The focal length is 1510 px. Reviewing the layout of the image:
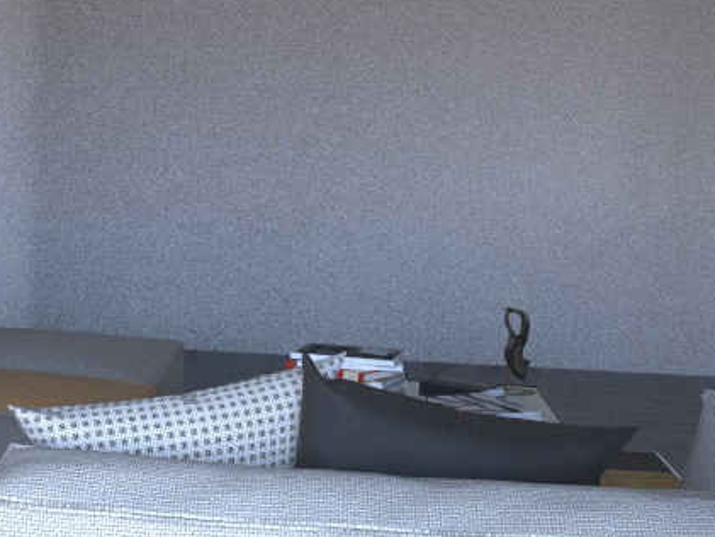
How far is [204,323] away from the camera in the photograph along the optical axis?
693 centimetres

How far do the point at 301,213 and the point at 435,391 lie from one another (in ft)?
10.1

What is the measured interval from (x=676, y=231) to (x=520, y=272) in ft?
2.29

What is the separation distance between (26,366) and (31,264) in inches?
111

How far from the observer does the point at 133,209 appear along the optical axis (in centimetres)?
687

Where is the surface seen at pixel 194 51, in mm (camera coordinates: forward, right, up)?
(6806, -735, 972)

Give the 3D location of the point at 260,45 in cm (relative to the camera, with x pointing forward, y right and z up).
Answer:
(680, -44, 100)

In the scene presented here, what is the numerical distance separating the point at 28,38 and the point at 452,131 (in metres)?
1.96

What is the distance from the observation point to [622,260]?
6.92 m

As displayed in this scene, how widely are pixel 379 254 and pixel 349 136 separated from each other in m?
0.55

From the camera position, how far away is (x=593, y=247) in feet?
22.7

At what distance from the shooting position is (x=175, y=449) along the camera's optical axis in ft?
6.65

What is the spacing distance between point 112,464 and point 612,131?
5.31 metres

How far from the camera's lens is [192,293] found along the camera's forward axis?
22.7ft

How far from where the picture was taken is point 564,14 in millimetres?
6812

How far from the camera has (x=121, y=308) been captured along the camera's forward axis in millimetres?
6916

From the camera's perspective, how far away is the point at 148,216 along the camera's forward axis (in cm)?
687

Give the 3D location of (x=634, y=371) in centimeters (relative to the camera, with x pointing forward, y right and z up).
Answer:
(697, 123, -47)
